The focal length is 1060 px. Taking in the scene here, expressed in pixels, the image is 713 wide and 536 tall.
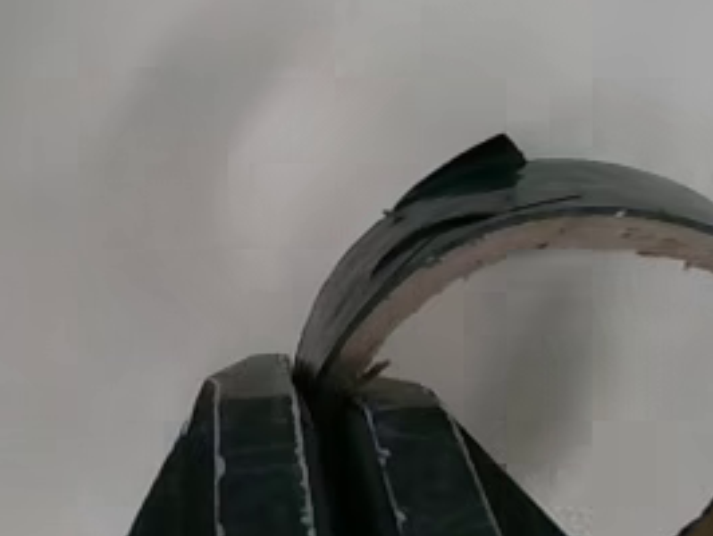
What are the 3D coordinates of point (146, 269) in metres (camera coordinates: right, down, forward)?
(-0.025, 0.000, 0.122)

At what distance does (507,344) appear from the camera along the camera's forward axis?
12.1 centimetres

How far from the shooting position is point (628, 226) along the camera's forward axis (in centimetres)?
10.1

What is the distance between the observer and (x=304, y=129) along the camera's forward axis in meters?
0.13

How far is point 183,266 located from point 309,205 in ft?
0.05

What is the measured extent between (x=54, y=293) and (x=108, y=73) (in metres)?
0.03

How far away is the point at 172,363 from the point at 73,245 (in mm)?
18

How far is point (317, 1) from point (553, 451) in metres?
0.06

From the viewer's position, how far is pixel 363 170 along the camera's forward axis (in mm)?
127

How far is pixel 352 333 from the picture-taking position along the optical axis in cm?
10.8

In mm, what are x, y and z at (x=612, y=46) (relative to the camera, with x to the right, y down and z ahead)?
(30, -26, 135)

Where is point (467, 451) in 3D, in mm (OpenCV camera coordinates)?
(9, 15, 86)

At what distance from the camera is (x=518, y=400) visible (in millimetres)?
118

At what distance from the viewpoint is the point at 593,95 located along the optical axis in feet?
0.43

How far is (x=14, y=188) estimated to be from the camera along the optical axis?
123mm

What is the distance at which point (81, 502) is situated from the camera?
0.12m
